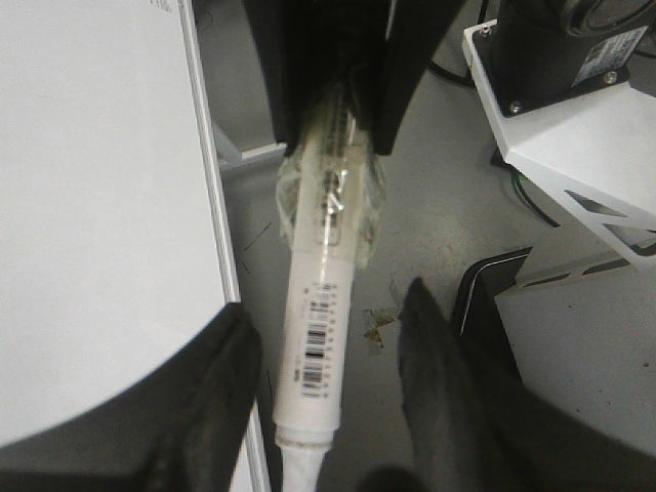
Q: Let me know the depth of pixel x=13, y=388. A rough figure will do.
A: 31 cm.
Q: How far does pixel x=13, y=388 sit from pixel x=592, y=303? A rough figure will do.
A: 59 cm.
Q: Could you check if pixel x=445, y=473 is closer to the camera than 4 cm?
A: No.
